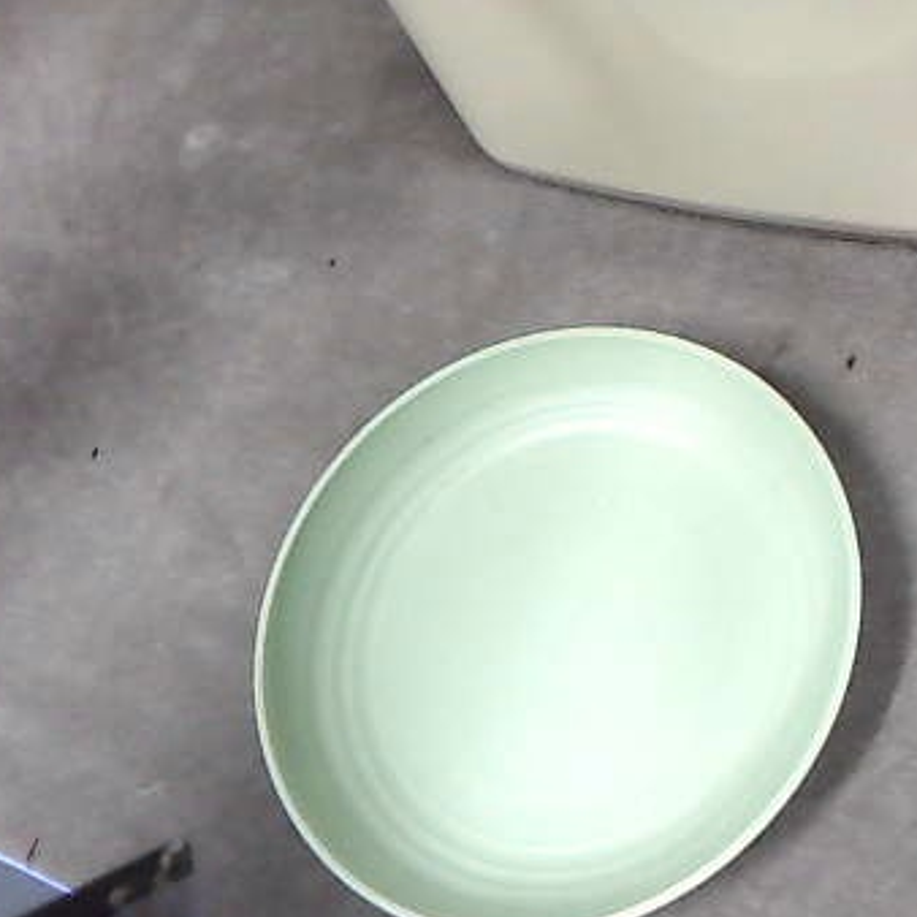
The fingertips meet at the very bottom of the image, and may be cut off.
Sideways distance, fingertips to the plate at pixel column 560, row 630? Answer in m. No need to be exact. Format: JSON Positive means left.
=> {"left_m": 0.02}
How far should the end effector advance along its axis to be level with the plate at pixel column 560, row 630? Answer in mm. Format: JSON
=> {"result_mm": 248}
